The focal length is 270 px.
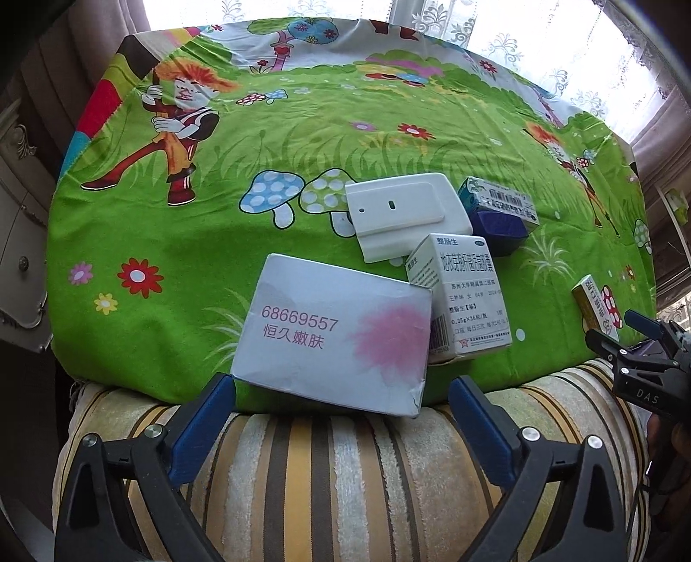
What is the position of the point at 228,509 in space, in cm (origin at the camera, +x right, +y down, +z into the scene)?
(-4.5, 8.4, 7.5)

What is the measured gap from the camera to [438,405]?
0.488 feet

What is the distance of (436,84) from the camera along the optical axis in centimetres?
31.8

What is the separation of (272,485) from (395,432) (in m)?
0.065

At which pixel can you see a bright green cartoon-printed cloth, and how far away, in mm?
[302, 143], 214 mm

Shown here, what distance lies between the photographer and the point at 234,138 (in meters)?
0.214

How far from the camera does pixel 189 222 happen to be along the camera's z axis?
0.173 metres

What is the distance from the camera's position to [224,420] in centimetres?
9.5

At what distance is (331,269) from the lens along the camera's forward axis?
5.14 inches

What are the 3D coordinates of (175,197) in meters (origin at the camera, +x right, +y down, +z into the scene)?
(-0.140, -0.086, 0.182)

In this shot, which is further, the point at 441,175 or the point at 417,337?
the point at 441,175

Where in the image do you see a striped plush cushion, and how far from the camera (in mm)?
[346, 467], 98 mm

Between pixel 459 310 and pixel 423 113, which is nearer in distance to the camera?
pixel 459 310

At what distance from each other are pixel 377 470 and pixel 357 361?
5.0 centimetres

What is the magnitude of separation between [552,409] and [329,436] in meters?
0.134

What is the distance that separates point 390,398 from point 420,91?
0.410 meters

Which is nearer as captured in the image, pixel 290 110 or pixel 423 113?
pixel 290 110

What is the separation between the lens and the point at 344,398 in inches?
4.34

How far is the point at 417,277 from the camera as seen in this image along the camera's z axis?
0.153m
